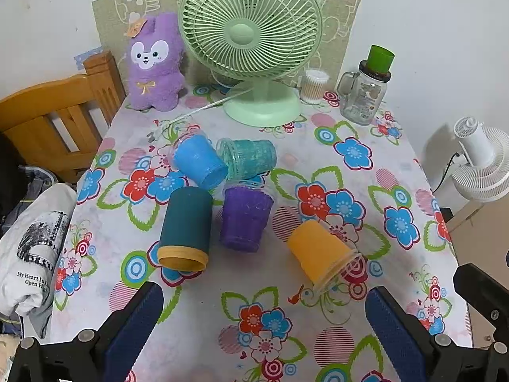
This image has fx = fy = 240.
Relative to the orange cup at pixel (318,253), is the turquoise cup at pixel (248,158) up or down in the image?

Up

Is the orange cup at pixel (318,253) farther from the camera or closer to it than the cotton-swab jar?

Closer

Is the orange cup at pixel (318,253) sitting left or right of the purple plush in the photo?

Right

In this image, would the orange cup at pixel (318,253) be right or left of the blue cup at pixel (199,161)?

Right

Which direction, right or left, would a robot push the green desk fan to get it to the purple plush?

Left

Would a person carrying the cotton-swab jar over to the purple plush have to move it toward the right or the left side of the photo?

Left

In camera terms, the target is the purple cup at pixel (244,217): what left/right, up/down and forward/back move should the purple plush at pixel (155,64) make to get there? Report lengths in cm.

Right: 19.7cm / down: 31.1cm / back: 9.1cm

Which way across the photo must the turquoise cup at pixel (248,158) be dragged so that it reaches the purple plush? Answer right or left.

Left

